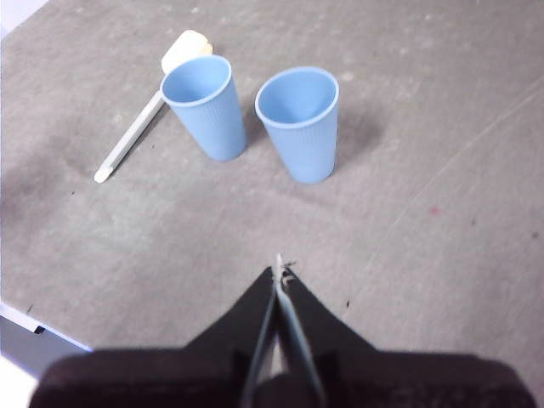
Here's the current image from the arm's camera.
Query: how long the blue cup at (199, 91) in real life
(A) 11.6 cm
(B) 6.4 cm
Result: A
Query: Planning a pinch grasp: is the blue cup at (199, 91) narrower than the 3 cm finger gap?
(A) No
(B) Yes
Result: A
